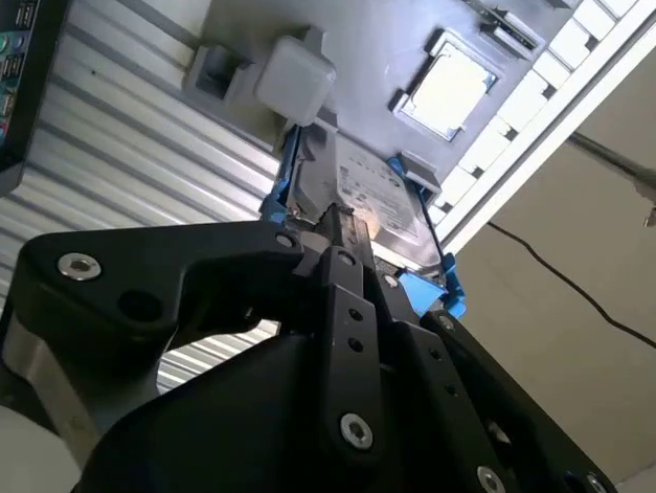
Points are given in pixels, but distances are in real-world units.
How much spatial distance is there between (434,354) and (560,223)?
1.401 m

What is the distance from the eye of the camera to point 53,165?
345 millimetres

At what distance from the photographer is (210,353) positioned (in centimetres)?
46.4

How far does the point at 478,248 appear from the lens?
134.3 centimetres

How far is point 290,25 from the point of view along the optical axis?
0.935ft

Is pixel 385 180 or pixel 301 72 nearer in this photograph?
pixel 301 72

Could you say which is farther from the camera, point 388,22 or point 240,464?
point 388,22

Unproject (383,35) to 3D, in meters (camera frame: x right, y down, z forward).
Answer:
(0.039, -0.147, 0.286)

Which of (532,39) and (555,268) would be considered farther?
(555,268)

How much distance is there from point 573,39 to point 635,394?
2079mm

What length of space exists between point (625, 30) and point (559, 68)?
0.152ft

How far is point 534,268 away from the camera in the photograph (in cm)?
140.1

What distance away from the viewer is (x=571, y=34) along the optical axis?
289mm

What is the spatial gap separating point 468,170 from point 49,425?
33.2cm

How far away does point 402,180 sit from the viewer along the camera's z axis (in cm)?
31.3

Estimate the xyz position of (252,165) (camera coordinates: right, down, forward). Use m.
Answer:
(-0.063, -0.067, 0.345)

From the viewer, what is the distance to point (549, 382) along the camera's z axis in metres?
1.745
